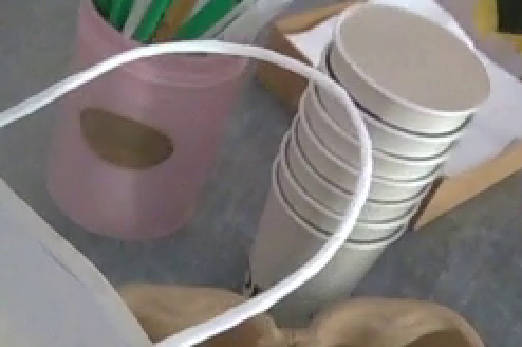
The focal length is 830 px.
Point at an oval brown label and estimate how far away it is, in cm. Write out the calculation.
Position in the image: (123, 142)
Edges: (81, 128), (167, 156)
Size in pixels = sqrt((167 - 81)**2 + (156 - 128)**2) = 90 px
Real size ~ 5.4 cm
Depth = focal length * real size / size in pixels = 830 * 5.4 / 90 = 49.8 cm
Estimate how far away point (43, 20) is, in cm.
69.0
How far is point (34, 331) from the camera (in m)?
0.225
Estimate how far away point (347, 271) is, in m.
0.499
